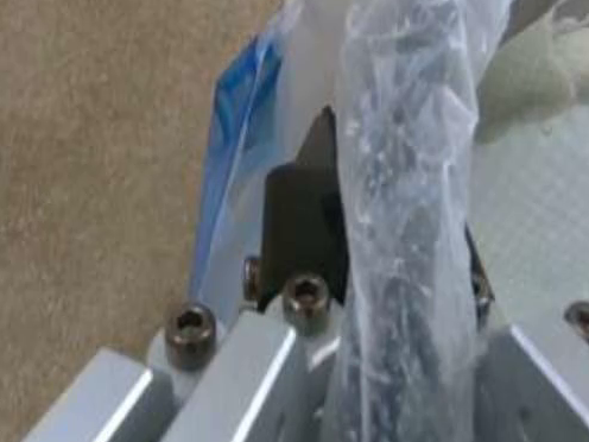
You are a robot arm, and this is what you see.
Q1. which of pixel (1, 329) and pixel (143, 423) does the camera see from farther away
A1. pixel (1, 329)

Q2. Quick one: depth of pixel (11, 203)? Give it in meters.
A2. 0.376 metres

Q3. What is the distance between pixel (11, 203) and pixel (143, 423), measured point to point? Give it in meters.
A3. 0.337 metres

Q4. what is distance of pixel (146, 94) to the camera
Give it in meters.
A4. 0.419 metres

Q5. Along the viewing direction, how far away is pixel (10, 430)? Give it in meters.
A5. 0.355 metres

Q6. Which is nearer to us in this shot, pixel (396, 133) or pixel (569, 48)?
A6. pixel (396, 133)

